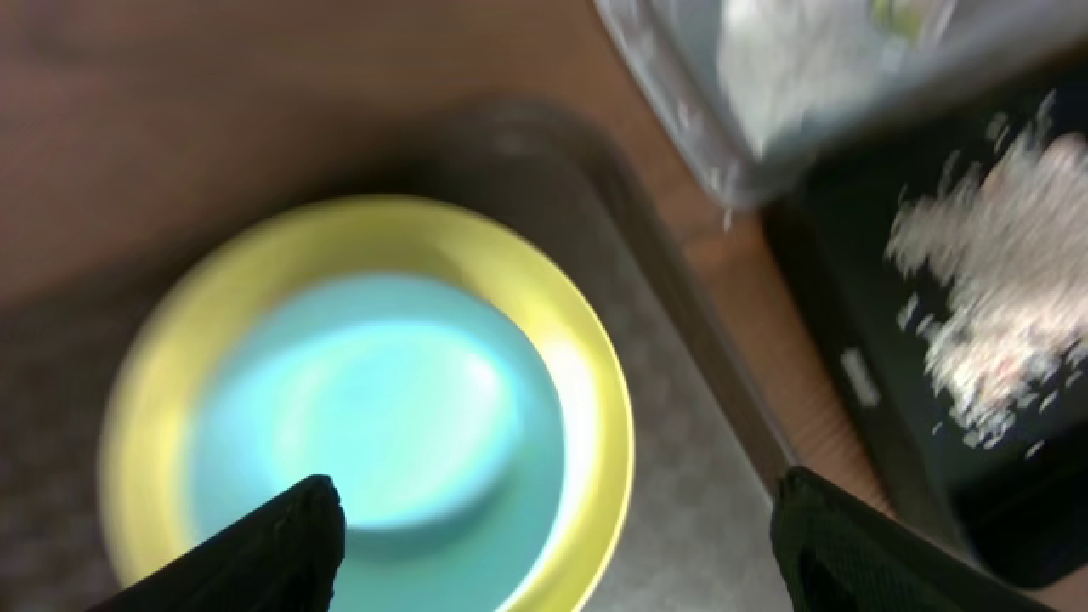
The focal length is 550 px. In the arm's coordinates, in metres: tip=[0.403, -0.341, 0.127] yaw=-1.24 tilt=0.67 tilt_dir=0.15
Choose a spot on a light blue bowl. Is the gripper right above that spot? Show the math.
Light blue bowl: pixel (383, 390)
Spot straight below the gripper: (500, 455)
Offset right in the picture ≈ -0.047 m
Offset up in the picture ≈ 0.024 m
Picture right, in the arm's axes = (cos(yaw), sin(yaw)) = (cos(-1.24), sin(-1.24)) = (0.325, -0.946)
Picture up, in the arm's axes = (-sin(yaw), cos(yaw)) = (0.946, 0.325)
Move = offset right × picture right + offset up × picture up = -0.047 × (0.325, -0.946) + 0.024 × (0.946, 0.325) = (0.007, 0.052) m
New position = tip + move = (0.403, -0.341) + (0.007, 0.052) = (0.410, -0.289) m
Length of the move = √(0.007² + 0.052²) = 0.052 m
Lined up (within 0.02 m)? 0.052 ≥ 0.02, so no
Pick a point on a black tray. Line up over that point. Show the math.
Black tray: pixel (998, 502)
Spot straight below the gripper: (500, 455)
Offset right in the picture ≈ 0.227 m
Offset up in the picture ≈ -0.022 m
Picture right, in the arm's axes = (cos(yaw), sin(yaw)) = (cos(-1.24), sin(-1.24)) = (0.325, -0.946)
Picture up, in the arm's axes = (-sin(yaw), cos(yaw)) = (0.946, 0.325)
Move = offset right × picture right + offset up × picture up = 0.227 × (0.325, -0.946) + (-0.022) × (0.946, 0.325) = (0.053, -0.222) m
New position = tip + move = (0.403, -0.341) + (0.053, -0.222) = (0.456, -0.563) m
Length of the move = √(0.053² + (-0.222)²) = 0.228 m
Lined up already (within 0.02 m)? 0.228 ≥ 0.02, so no
